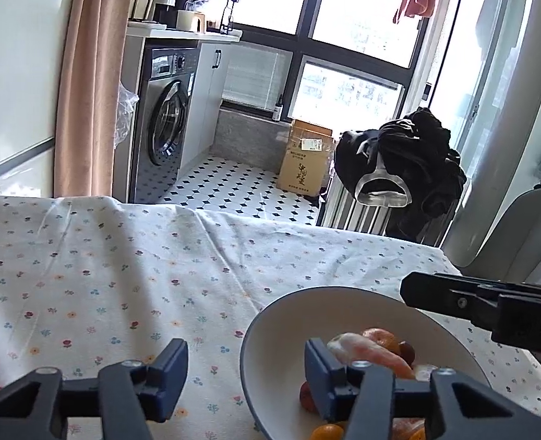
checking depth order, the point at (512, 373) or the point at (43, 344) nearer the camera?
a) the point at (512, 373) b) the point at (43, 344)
b
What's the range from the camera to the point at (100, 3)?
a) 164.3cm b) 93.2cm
b
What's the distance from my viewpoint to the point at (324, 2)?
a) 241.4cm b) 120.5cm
a
